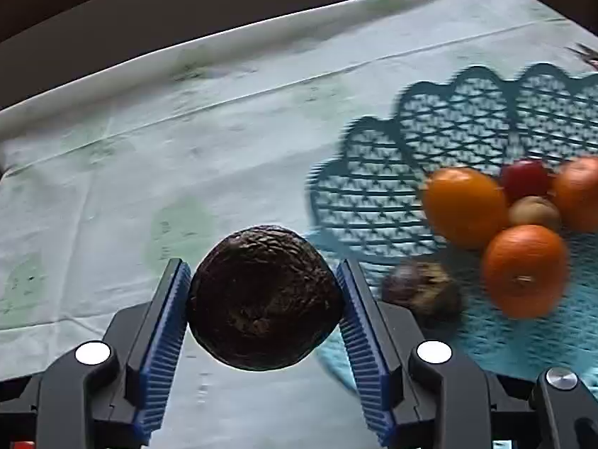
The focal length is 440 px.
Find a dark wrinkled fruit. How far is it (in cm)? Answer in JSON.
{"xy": [266, 297], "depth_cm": 10.7}
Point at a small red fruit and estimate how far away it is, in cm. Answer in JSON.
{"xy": [521, 179], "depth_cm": 19.3}
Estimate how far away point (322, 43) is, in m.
0.414
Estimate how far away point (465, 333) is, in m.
0.166
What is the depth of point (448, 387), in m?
0.064
